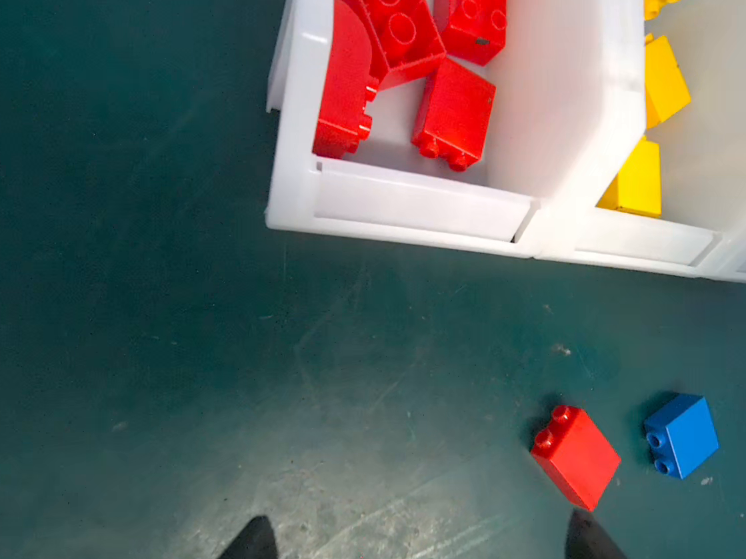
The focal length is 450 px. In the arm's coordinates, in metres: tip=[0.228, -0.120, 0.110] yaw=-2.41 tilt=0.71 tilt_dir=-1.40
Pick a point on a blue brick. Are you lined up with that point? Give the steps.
Blue brick: pixel (683, 441)
Spot straight below the gripper: (312, 423)
Gap right in the image ~ 0.210 m
Gap up in the image ~ -0.026 m
Image right, in the arm's axes = (cos(yaw), sin(yaw)) = (cos(-2.41), sin(-2.41)) = (-0.744, -0.668)
Image up, in the arm's axes = (-sin(yaw), cos(yaw)) = (0.668, -0.744)
Move = gap right * image right + gap up * image up = 0.210 * (-0.744, -0.668) + (-0.026) * (0.668, -0.744) = (-0.174, -0.121) m
Target = tip + move = (0.228, -0.120) + (-0.174, -0.121) = (0.054, -0.241) m
Distance to move = sqrt((-0.174)**2 + (-0.121)**2) = 0.212 m
Lined up (within 0.02 m)? 0.212 >= 0.02, so no
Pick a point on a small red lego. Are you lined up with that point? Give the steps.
Small red lego: pixel (571, 449)
Spot straight below the gripper: (312, 423)
Gap right in the image ~ 0.125 m
Gap up in the image ~ -0.021 m
Image right, in the arm's axes = (cos(yaw), sin(yaw)) = (cos(-2.41), sin(-2.41)) = (-0.744, -0.668)
Image up, in the arm's axes = (-sin(yaw), cos(yaw)) = (0.668, -0.744)
Move = gap right * image right + gap up * image up = 0.125 * (-0.744, -0.668) + (-0.021) * (0.668, -0.744) = (-0.107, -0.068) m
Target = tip + move = (0.228, -0.120) + (-0.107, -0.068) = (0.121, -0.188) m
Distance to move = sqrt((-0.107)**2 + (-0.068)**2) = 0.127 m
Lined up (within 0.02 m)? 0.127 >= 0.02, so no
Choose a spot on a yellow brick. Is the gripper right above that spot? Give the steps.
Yellow brick: pixel (665, 80)
Spot straight below the gripper: (312, 423)
Gap right in the image ~ 0.182 m
Gap up in the image ~ 0.163 m
Image right, in the arm's axes = (cos(yaw), sin(yaw)) = (cos(-2.41), sin(-2.41)) = (-0.744, -0.668)
Image up, in the arm's axes = (-sin(yaw), cos(yaw)) = (0.668, -0.744)
Move = gap right * image right + gap up * image up = 0.182 * (-0.744, -0.668) + 0.163 * (0.668, -0.744) = (-0.027, -0.243) m
Target = tip + move = (0.228, -0.120) + (-0.027, -0.243) = (0.201, -0.363) m
Distance to move = sqrt((-0.027)**2 + (-0.243)**2) = 0.244 m
Lined up (within 0.02 m)? 0.244 >= 0.02, so no
